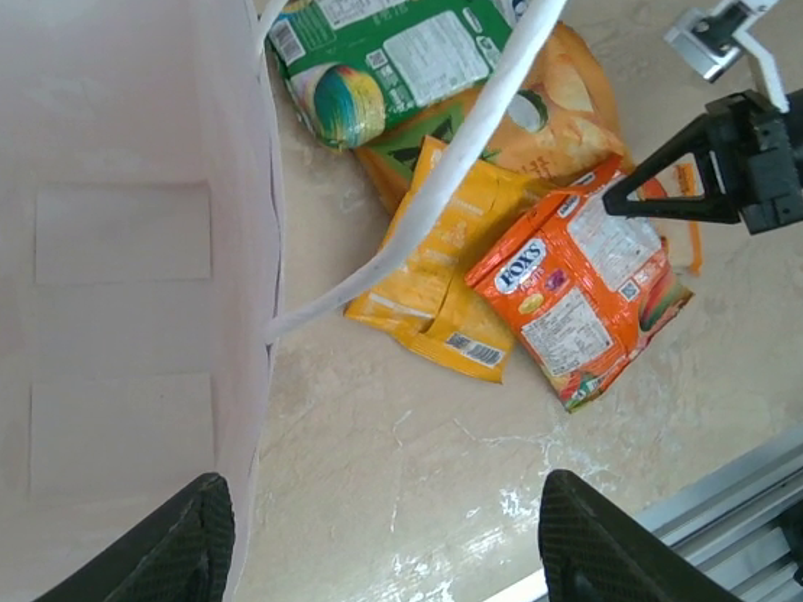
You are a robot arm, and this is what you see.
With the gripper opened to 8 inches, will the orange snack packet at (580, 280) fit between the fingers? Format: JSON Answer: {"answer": true}
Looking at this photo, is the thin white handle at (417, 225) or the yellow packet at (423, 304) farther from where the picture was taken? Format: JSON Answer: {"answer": "yellow packet"}
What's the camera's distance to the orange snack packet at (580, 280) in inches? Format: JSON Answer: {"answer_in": 15.2}
